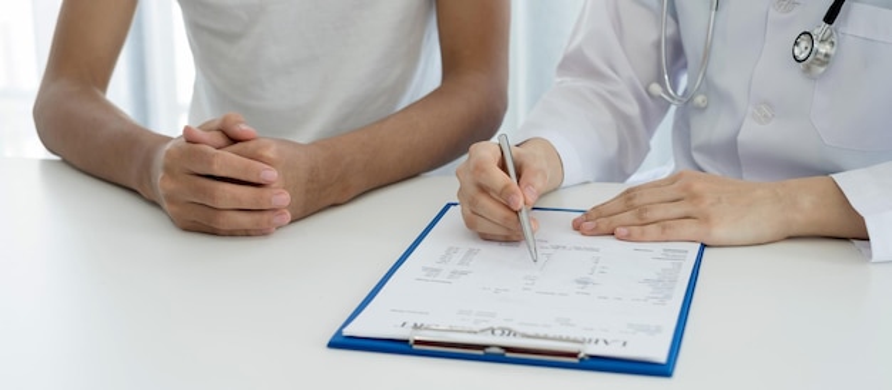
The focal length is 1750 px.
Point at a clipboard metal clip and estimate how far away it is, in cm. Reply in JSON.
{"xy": [498, 342], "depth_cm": 122.8}
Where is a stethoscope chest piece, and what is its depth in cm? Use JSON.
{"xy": [815, 50], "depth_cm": 158.1}
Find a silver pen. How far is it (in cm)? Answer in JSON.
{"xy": [523, 207], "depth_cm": 144.2}
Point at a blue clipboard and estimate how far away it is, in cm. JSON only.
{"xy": [513, 359], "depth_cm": 122.2}
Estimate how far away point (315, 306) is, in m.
1.332
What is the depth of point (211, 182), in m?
1.518
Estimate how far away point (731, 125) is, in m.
1.687
